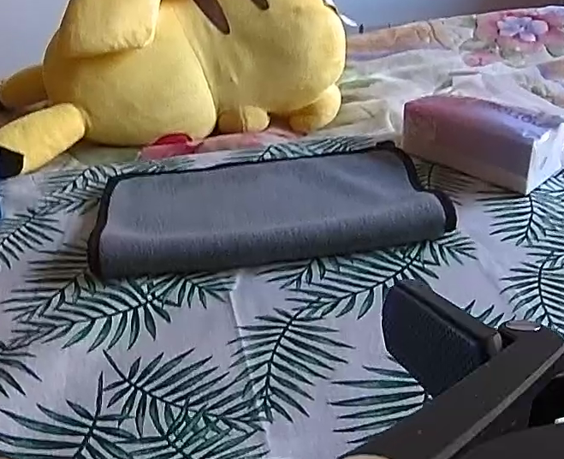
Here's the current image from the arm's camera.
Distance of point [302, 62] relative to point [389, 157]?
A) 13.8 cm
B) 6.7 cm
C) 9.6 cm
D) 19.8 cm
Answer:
D
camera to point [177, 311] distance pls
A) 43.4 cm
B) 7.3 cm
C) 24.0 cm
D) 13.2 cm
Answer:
A
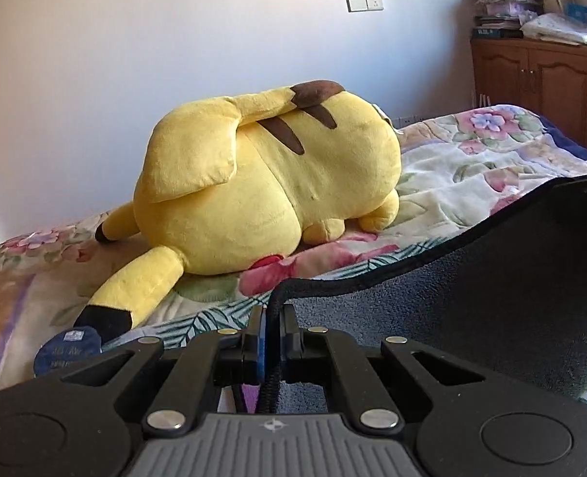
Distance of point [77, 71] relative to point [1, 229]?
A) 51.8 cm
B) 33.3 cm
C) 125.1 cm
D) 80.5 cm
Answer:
D
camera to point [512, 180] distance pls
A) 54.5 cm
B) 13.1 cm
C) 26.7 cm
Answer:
A
